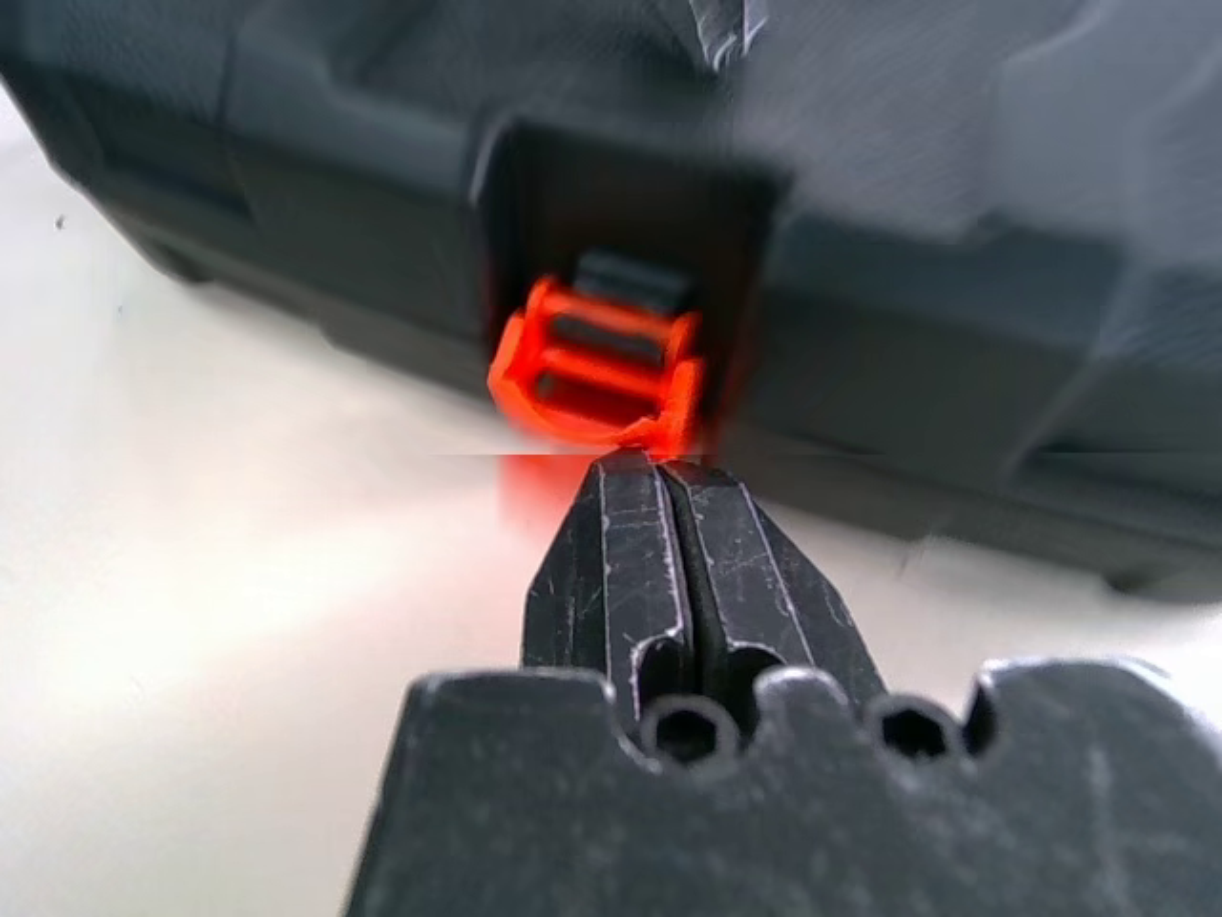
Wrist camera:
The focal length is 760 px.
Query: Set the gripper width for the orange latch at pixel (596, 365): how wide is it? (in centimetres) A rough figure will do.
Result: 3 cm.
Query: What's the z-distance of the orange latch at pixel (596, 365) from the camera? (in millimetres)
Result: 114 mm.
